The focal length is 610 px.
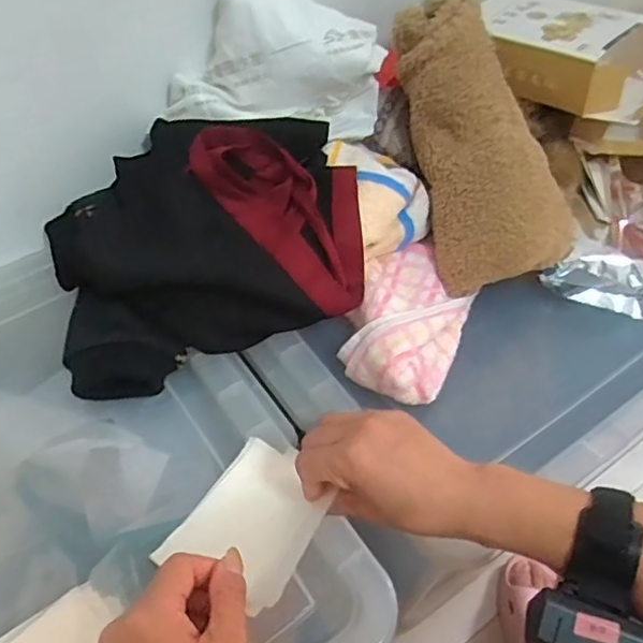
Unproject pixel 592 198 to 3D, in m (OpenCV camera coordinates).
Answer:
(0.273, -0.124, 0.615)

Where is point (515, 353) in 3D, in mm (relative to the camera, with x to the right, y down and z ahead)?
(241, 40, 749)

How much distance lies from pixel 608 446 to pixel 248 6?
1.569 ft

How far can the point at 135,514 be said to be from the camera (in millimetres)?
476

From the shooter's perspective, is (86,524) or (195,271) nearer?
(86,524)

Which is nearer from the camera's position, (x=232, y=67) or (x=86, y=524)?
(x=86, y=524)

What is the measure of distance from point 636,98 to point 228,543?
57.0 cm

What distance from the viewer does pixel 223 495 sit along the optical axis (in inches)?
18.57

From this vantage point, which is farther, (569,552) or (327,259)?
(327,259)

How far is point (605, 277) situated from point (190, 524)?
44.0cm

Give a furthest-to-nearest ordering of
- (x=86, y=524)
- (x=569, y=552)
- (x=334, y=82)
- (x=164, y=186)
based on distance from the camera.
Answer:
(x=334, y=82)
(x=164, y=186)
(x=86, y=524)
(x=569, y=552)

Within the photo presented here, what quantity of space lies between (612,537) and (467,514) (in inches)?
3.22

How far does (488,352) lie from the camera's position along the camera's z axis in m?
0.78

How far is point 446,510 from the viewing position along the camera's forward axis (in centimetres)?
36.7

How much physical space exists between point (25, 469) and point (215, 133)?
32.2 cm

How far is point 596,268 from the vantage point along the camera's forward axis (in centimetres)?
57.9

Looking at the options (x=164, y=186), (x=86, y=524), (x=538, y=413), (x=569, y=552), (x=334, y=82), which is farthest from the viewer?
(x=538, y=413)

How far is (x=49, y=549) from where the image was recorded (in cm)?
47.4

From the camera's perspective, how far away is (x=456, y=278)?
0.55 metres

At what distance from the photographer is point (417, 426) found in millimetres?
401

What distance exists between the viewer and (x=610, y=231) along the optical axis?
0.59 metres

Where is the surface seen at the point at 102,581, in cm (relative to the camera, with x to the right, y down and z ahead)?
(-15.2, 18.1, 42.5)

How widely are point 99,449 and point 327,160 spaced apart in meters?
0.32
